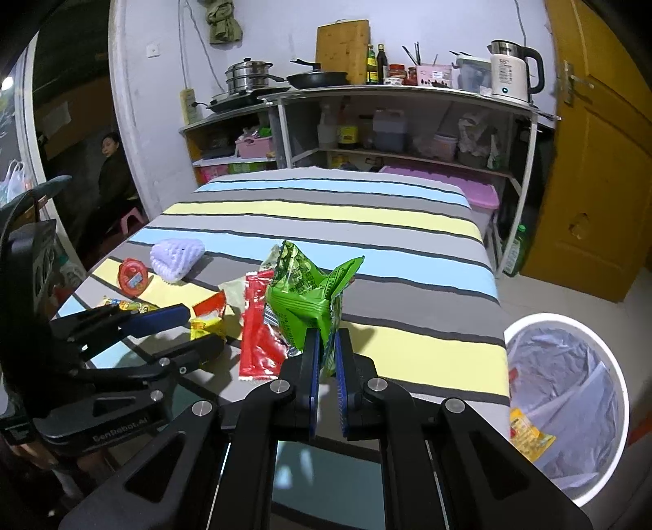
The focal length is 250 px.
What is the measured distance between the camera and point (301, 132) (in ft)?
3.571

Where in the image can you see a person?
(109, 171)

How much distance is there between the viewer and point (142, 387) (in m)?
0.099

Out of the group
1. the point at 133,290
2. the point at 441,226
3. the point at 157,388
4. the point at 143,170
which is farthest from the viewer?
the point at 143,170

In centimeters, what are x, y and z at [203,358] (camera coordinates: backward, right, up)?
(-14.7, -8.0, -5.6)

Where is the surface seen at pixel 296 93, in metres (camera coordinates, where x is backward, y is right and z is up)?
(-0.837, -0.112, 0.744)

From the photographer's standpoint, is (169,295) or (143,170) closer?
(169,295)

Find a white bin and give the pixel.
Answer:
(619, 391)

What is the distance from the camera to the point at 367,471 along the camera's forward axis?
0.361 feet

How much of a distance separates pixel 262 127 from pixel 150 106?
719 mm

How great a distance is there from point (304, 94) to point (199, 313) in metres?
1.043

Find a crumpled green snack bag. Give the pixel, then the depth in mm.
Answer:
(309, 301), 120 mm

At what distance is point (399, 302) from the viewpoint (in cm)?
21.1

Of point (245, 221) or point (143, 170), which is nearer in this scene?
point (245, 221)

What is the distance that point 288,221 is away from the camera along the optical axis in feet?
1.118

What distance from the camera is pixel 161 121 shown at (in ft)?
3.298

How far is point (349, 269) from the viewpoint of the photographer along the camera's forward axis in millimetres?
127

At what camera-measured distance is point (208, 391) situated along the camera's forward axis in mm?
159

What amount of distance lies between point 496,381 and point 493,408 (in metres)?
0.023

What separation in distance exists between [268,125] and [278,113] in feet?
0.376
